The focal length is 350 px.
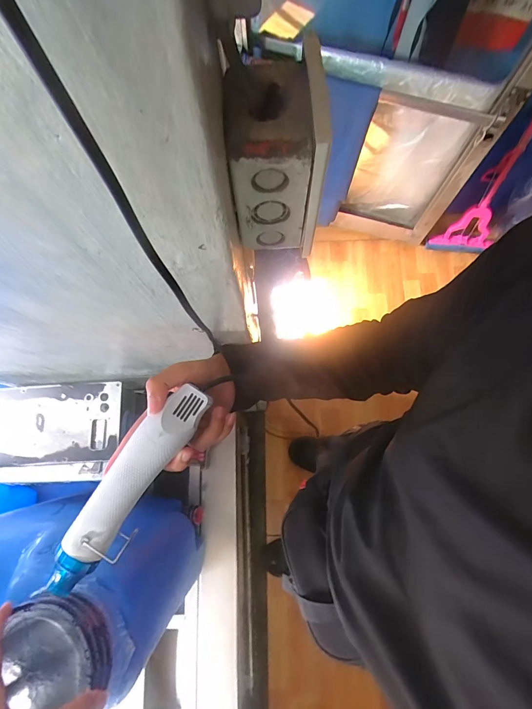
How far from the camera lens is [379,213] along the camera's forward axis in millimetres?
1591

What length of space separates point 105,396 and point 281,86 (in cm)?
51.2

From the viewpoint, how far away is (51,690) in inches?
12.49

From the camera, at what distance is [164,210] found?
171 mm

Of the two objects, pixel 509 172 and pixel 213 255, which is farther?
pixel 509 172

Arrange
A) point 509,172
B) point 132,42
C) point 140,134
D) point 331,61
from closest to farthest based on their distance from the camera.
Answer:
1. point 132,42
2. point 140,134
3. point 331,61
4. point 509,172

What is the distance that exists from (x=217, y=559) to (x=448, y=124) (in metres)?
1.382

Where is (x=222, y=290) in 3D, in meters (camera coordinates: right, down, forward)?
(-0.032, -0.048, 0.266)

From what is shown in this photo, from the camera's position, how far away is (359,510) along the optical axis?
1.248ft

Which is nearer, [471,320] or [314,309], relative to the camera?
[471,320]

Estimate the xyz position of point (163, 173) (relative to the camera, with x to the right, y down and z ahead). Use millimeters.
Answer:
(-43, -76, 149)

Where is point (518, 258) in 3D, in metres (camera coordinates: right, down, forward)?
(0.167, -0.064, 0.233)

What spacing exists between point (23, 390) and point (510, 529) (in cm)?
66.2

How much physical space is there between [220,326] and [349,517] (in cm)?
25.2

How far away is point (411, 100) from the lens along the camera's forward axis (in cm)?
101.2

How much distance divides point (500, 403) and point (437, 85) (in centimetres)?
121.2

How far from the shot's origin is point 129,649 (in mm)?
362

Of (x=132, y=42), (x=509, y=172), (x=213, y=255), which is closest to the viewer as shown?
(x=132, y=42)

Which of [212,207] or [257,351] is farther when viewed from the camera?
[257,351]

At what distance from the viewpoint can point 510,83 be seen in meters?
0.888

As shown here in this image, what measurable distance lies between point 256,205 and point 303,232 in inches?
1.90

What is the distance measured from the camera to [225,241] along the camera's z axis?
0.201 meters

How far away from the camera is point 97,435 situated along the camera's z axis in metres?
0.557
